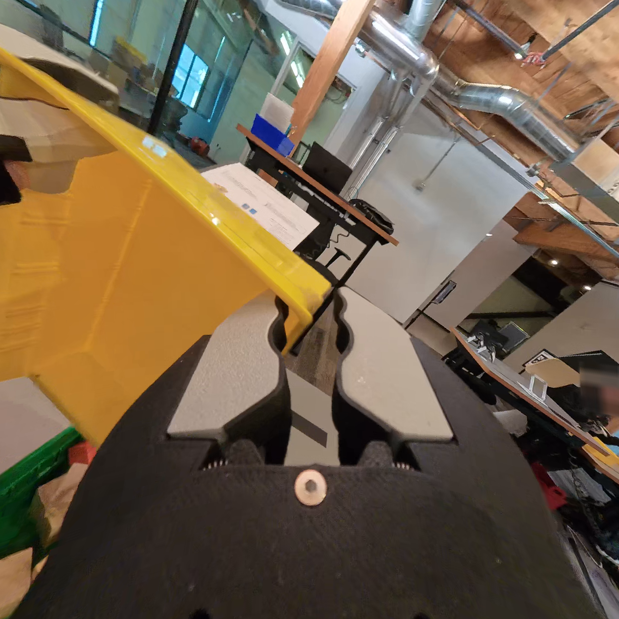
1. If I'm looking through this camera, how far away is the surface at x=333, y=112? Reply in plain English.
It's roughly 3.65 m from the lens.
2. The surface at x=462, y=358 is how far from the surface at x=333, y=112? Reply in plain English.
The distance is about 3.62 m.
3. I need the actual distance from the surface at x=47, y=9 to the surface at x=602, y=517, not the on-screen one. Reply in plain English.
Straight line: 9.41 m.
